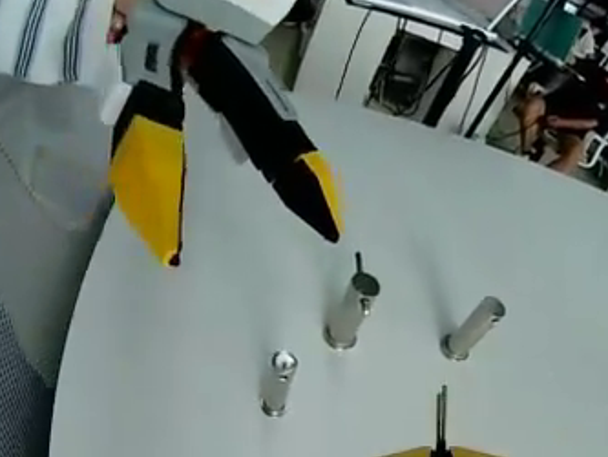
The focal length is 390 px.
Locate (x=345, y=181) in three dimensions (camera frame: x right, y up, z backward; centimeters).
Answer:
(4.5, 5.1, -42.6)

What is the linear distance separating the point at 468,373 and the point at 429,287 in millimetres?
90

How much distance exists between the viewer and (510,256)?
403 mm

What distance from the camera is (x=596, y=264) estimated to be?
44.7cm

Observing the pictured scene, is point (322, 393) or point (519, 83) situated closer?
point (322, 393)

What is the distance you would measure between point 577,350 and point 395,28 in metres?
1.835

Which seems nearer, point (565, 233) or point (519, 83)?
point (565, 233)

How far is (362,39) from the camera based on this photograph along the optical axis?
1808 millimetres

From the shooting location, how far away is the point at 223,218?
13.64 inches

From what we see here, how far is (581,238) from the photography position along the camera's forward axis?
48.8cm

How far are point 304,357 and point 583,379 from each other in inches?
11.04

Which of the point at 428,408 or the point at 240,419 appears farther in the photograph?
the point at 428,408

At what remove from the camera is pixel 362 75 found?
6.297ft

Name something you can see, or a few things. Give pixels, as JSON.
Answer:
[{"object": "cotter pin", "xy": [442, 417]}]

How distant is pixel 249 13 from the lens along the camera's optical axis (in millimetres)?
182

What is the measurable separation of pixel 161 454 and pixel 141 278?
0.434 ft

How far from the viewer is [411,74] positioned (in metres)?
2.557

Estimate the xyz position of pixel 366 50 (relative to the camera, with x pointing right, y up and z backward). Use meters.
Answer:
(0.260, 0.918, -1.833)
